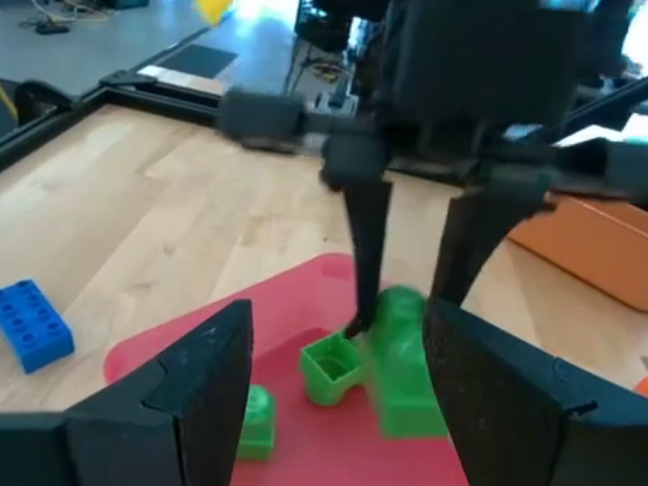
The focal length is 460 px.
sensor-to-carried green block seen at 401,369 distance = 0.177 meters
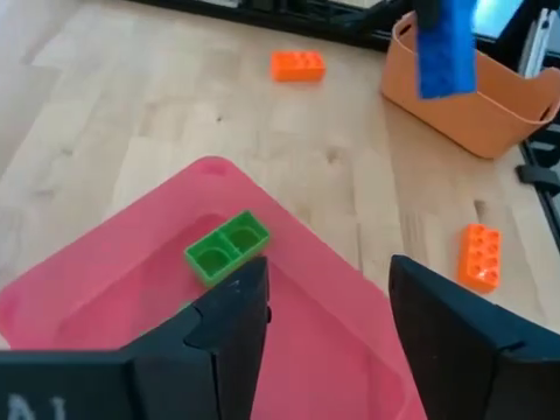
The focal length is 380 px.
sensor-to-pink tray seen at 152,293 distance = 0.305 meters
